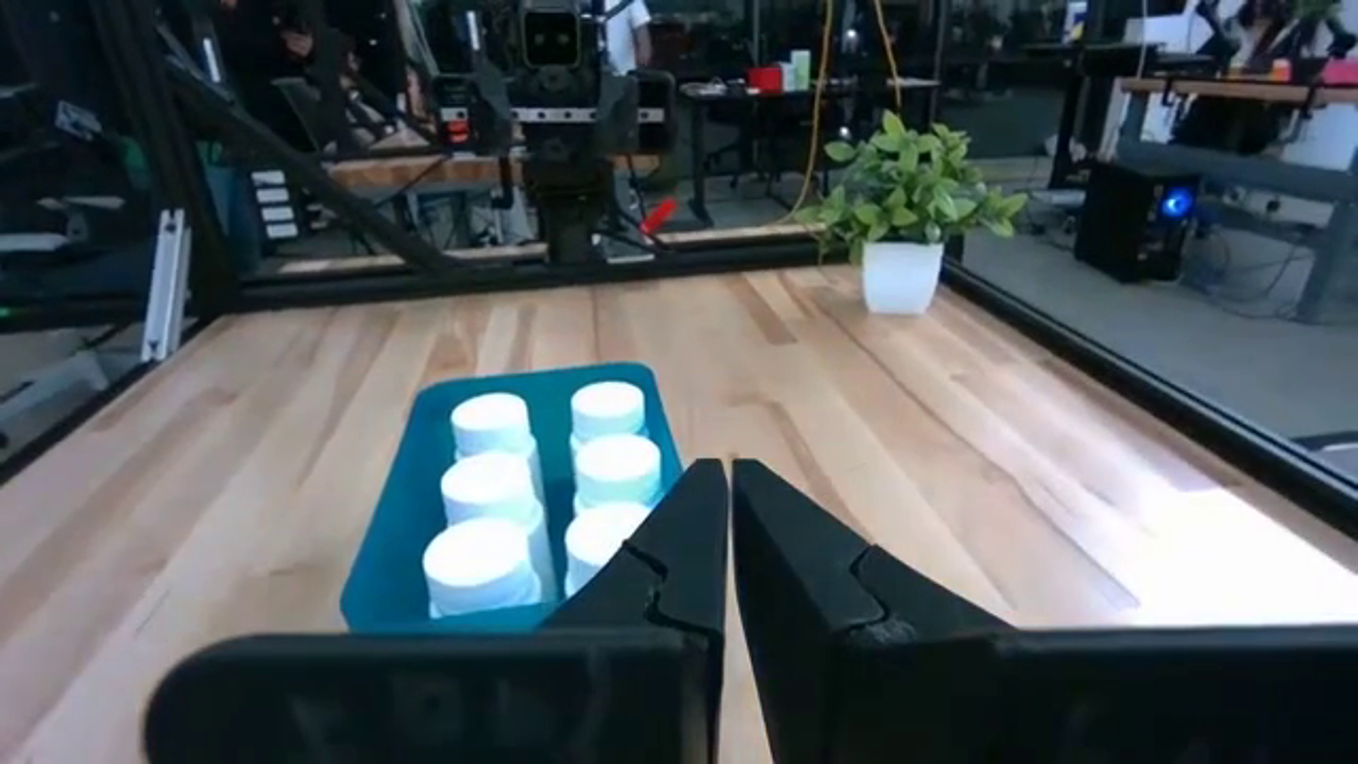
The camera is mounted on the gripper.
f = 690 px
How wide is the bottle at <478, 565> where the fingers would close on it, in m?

Maybe 0.032 meters.

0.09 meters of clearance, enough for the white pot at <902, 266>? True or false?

true

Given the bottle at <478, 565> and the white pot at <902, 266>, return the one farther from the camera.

the white pot

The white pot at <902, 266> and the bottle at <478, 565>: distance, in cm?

Roughly 46.6 centimeters.

